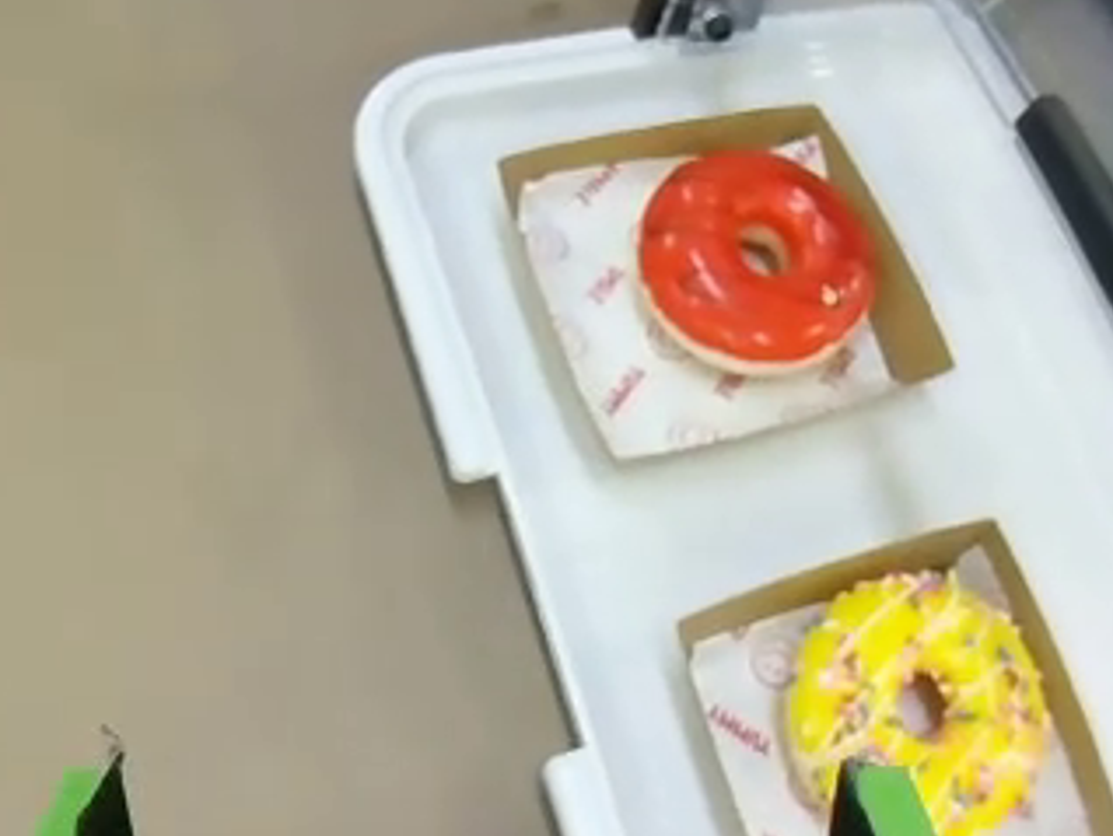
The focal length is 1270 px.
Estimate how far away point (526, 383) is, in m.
0.459
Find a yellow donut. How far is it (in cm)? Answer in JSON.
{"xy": [911, 634], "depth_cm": 39.7}
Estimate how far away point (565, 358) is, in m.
0.465
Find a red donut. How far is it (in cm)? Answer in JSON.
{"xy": [754, 260], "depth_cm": 47.3}
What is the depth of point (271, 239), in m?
0.486
